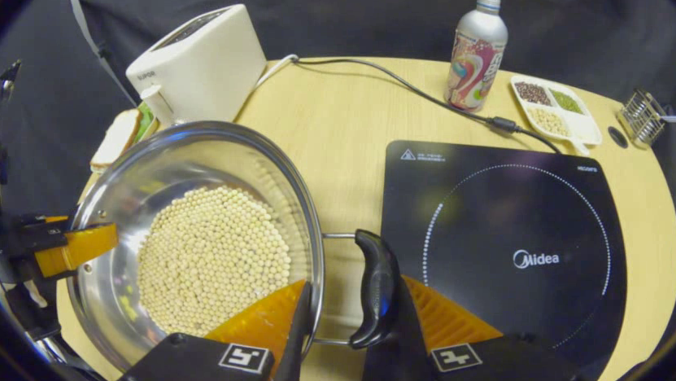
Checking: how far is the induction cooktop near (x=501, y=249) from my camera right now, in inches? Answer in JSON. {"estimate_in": 7.4}
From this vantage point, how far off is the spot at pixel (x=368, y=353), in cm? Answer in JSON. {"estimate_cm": 16.5}
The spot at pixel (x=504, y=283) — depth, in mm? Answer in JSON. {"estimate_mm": 170}
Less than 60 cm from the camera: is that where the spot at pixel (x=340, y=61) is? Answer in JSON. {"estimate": true}
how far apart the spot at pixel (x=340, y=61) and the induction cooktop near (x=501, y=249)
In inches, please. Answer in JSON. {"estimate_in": 17.2}
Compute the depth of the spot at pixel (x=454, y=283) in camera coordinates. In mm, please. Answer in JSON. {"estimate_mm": 183}
